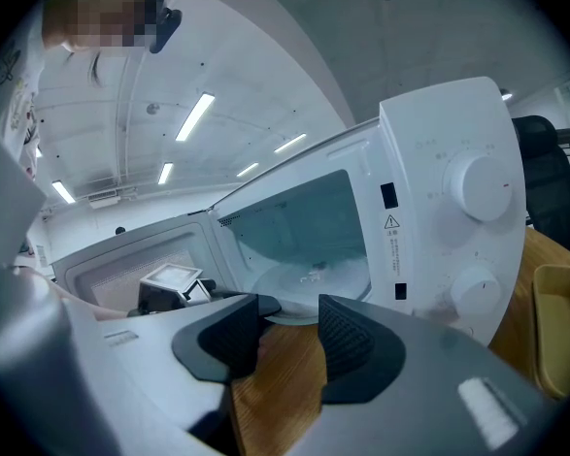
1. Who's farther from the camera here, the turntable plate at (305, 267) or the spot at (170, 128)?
the spot at (170, 128)
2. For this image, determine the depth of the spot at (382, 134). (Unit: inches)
approximately 3.8 in
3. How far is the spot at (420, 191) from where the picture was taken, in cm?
approximately 7.7 cm
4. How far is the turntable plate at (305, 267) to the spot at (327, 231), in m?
approximately 0.144 m
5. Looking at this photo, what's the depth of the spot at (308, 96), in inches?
approximately 105.8 in
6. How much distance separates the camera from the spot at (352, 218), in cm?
approximately 38.3 cm
